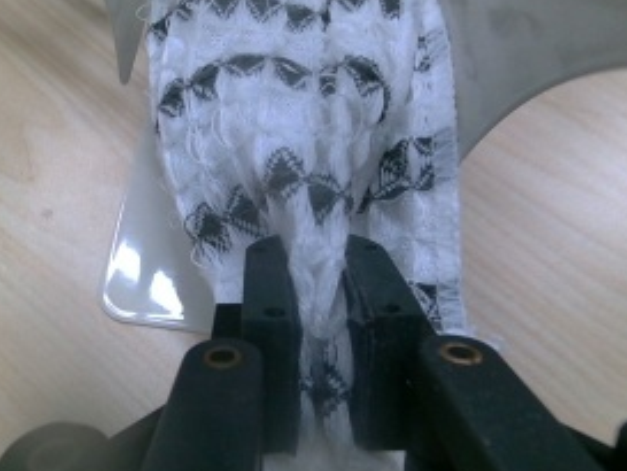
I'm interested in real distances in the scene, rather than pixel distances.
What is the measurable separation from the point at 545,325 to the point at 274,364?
0.126 m

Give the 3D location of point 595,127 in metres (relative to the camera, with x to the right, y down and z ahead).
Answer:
(0.116, -0.044, 0.219)

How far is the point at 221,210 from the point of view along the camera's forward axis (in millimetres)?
105

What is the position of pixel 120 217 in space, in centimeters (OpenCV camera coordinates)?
(-6.3, -0.6, 15.7)

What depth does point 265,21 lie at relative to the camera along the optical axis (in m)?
0.112

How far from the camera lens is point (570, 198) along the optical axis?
19.8cm

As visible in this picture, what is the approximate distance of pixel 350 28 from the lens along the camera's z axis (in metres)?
0.109

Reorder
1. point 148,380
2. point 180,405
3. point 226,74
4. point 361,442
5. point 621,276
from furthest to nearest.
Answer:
point 621,276 > point 148,380 > point 226,74 > point 361,442 > point 180,405

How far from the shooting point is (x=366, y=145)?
0.100m

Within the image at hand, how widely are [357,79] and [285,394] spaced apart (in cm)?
6.2

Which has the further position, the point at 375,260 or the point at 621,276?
the point at 621,276

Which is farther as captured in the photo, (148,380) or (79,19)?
(79,19)

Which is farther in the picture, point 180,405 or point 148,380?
point 148,380

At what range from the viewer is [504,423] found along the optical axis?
59 mm

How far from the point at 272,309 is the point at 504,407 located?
0.035 metres

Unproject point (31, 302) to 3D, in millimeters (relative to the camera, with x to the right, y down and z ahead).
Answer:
(-84, 20, 139)

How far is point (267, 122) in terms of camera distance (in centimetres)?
9.8

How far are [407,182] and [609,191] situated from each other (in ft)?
0.445

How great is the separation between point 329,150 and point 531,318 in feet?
0.363

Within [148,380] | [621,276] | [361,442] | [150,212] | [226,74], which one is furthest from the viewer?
[621,276]

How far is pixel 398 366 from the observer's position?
7.8cm

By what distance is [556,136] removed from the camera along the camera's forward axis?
8.33 inches
